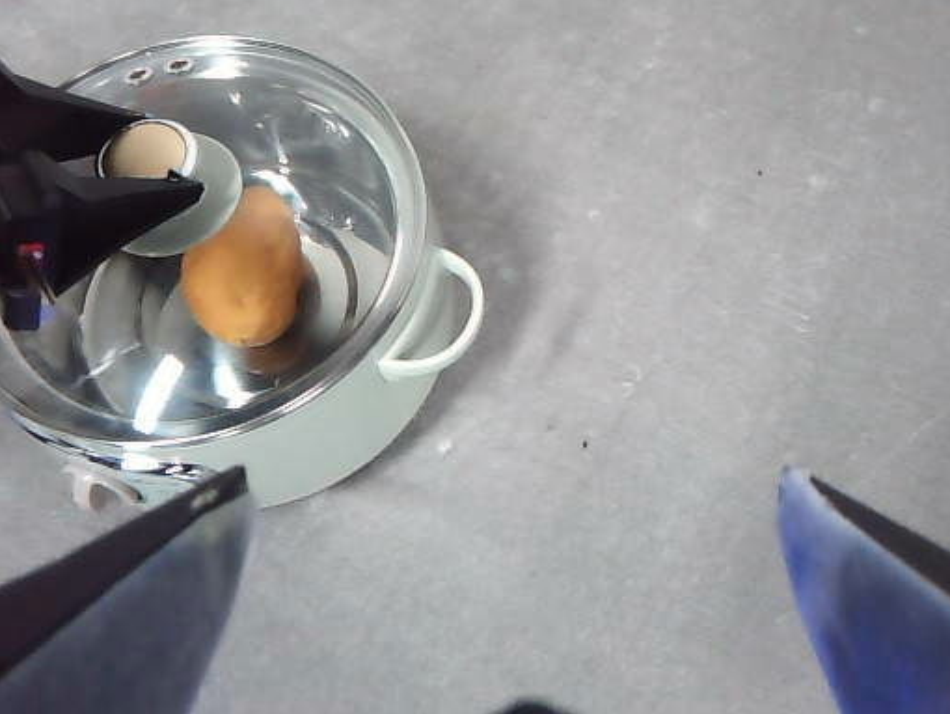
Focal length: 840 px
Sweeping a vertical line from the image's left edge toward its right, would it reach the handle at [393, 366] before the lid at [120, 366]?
no
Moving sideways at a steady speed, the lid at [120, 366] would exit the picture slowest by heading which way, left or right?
right
